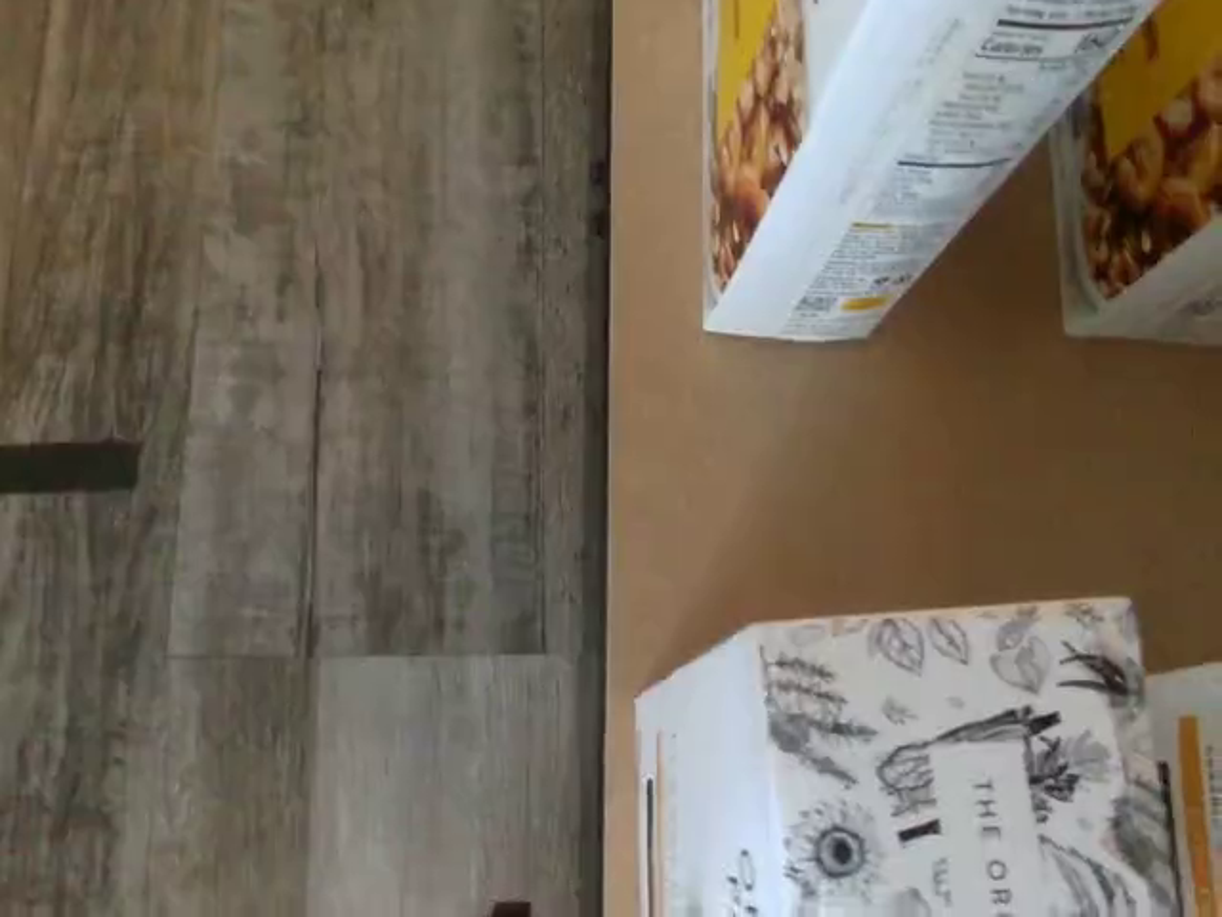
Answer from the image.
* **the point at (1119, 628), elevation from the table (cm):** 18
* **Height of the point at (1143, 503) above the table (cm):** 0
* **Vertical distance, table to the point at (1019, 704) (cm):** 18
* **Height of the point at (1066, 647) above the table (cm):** 18
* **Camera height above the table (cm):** 36
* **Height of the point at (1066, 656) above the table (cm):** 18
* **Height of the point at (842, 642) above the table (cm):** 18
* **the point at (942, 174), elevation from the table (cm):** 12
